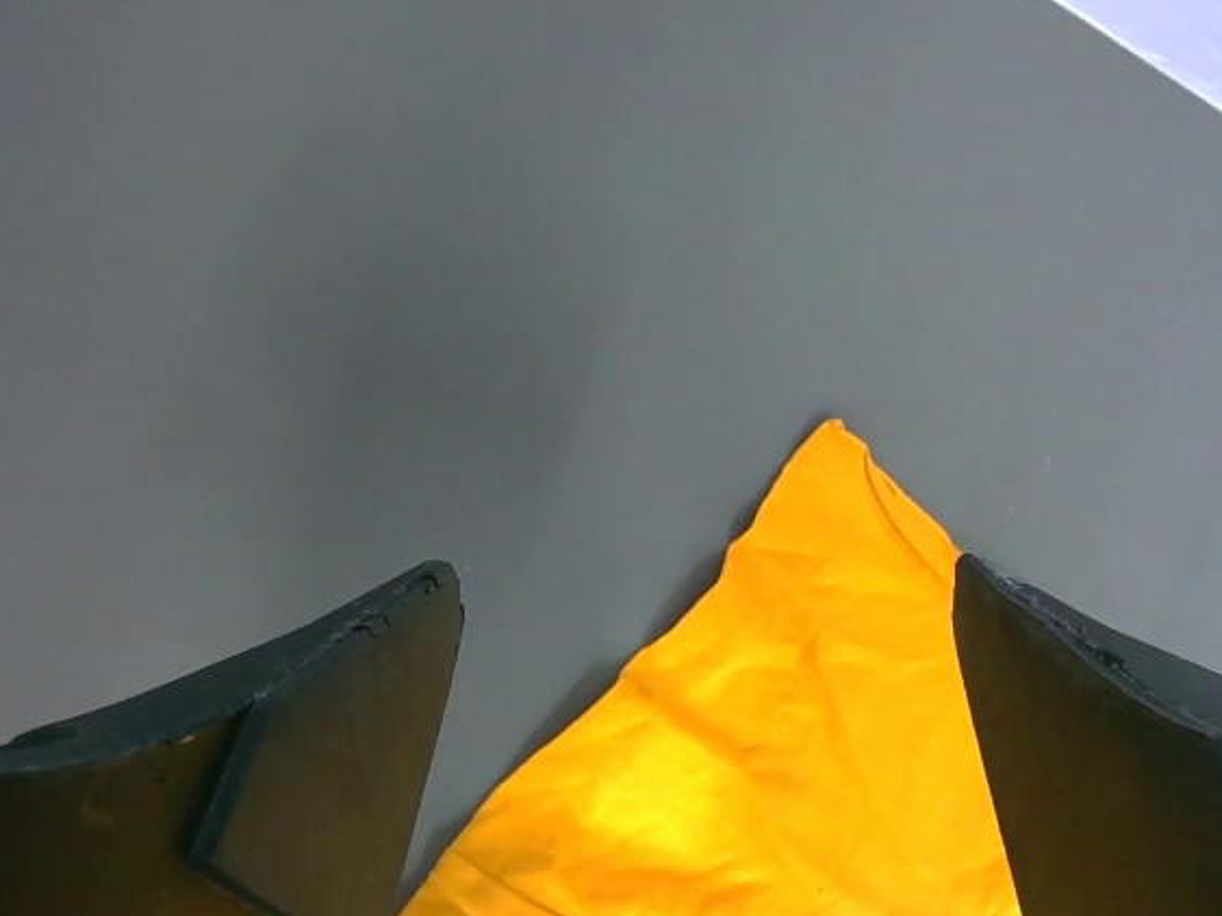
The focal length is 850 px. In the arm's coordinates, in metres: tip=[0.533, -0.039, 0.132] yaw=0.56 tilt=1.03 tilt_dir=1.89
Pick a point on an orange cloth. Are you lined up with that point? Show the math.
Orange cloth: pixel (765, 817)
Spot straight below the gripper: (577, 578)
Gap right in the image ≈ 0.058 m
Gap up in the image ≈ -0.073 m
Image right, in the arm's axes = (cos(yaw), sin(yaw)) = (cos(0.56), sin(0.56)) = (0.847, 0.531)
Image up, in the arm's axes = (-sin(yaw), cos(yaw)) = (-0.531, 0.847)
Move = gap right * image right + gap up * image up = 0.058 * (0.847, 0.531) + (-0.073) * (-0.531, 0.847) = (0.088, -0.031) m
Goal = tip + move = (0.533, -0.039) + (0.088, -0.031) = (0.621, -0.070) m
Length of the move = sqrt(0.088^2 + (-0.031)^2) = 0.093 m
Lined up (within 0.02 m)? 0.093 >= 0.02, so no
